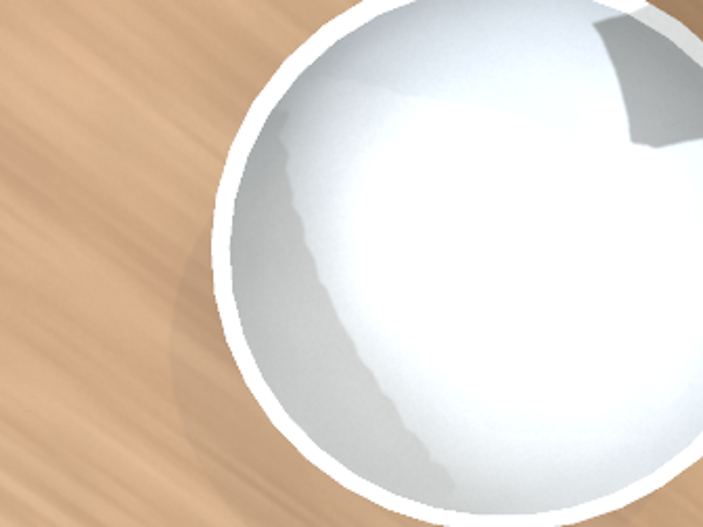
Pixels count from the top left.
Check whether the distance from the camera to the bowl at pixel x=503, y=247 is below 4 inches. Answer yes or no. Answer: No
Check whether the distance from the camera to point x=185, y=264 is below 7.6 inches. Answer yes or no. Answer: No
Check whether the distance from the camera to point x=26, y=126 is below 4 inches. Answer yes or no. Answer: No
Check whether the distance from the camera to point x=191, y=99 is below 4.4 inches. Answer yes or no. Answer: No
